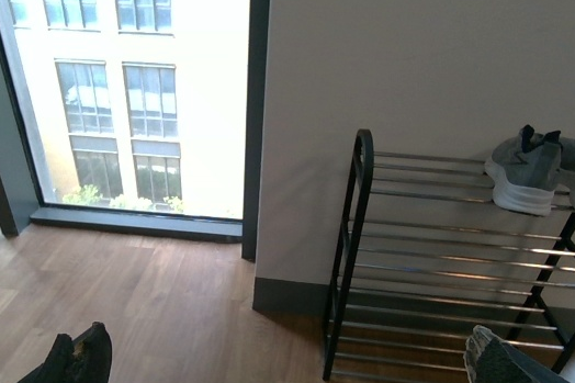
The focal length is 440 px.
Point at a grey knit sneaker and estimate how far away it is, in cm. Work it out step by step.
Location: (522, 166)
Endpoints: (514, 210), (530, 127)
Apparent size = √((530 - 514)² + (210 - 127)²) = 85 px
Real size ≈ 12.5 cm
Distance from the camera = focal length · real size / apparent size = 440 · 12.5 / 85 = 64.7 cm
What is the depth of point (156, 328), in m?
1.08
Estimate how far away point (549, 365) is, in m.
0.90
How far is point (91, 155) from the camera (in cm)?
147.1
